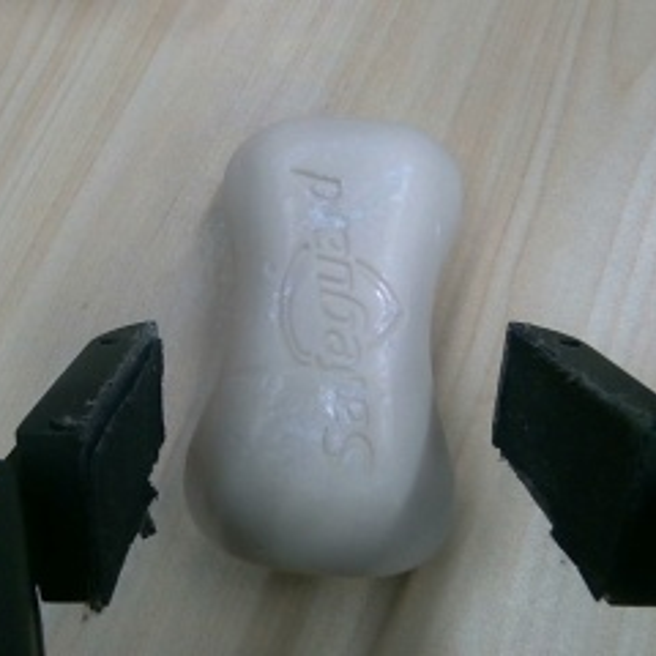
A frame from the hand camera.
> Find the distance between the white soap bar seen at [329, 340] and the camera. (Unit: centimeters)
10.7 centimeters
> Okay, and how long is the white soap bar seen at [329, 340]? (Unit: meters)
0.087 meters
